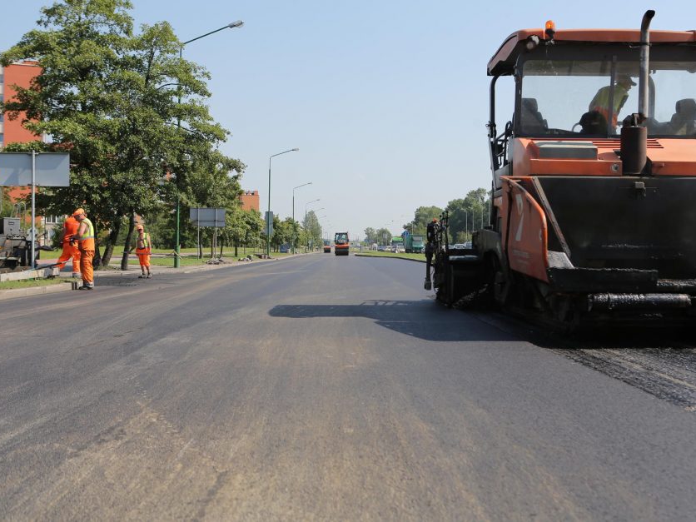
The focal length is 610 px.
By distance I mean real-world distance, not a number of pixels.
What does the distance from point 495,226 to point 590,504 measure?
609 centimetres

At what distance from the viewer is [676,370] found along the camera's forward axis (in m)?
5.25

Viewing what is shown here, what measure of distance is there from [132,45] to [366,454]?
24.5m

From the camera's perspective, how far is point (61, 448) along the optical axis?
132 inches

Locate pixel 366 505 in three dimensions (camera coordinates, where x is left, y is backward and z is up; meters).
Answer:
(-0.08, -2.69, -1.09)

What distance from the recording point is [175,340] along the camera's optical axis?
698 centimetres

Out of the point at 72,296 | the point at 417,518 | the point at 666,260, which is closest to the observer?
the point at 417,518

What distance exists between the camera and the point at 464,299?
1018cm

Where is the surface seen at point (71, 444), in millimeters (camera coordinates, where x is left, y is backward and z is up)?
(1565, -3415, -1040)

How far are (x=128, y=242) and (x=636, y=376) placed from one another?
24.3m

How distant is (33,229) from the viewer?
52.0 feet

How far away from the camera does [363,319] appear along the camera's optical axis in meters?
9.06

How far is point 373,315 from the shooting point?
9643mm

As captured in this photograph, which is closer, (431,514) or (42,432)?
(431,514)

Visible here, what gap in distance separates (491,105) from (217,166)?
2026cm

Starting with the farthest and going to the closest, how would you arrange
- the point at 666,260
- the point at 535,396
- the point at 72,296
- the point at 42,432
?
the point at 72,296 > the point at 666,260 > the point at 535,396 > the point at 42,432

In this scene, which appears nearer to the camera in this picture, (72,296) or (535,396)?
(535,396)

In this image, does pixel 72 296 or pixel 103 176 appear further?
pixel 103 176

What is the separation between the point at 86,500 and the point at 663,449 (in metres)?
2.97

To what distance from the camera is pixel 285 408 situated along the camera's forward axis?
4.20 m

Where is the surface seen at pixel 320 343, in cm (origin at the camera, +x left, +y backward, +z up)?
(32, -689, -94)

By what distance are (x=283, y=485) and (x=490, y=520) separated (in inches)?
38.3

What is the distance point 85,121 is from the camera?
73.6ft
